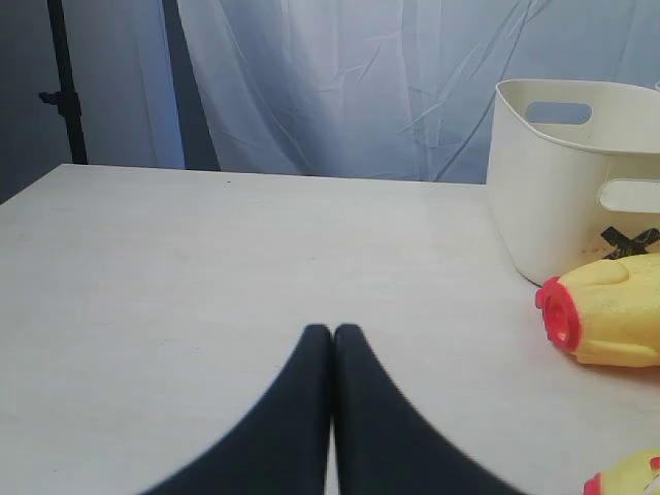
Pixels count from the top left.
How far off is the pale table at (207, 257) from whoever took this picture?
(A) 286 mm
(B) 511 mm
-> (B)
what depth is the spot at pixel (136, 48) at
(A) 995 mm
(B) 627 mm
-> (A)
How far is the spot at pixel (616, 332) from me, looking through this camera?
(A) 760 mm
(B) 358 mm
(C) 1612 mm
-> (B)
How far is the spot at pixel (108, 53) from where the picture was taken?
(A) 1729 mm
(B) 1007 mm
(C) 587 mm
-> (B)
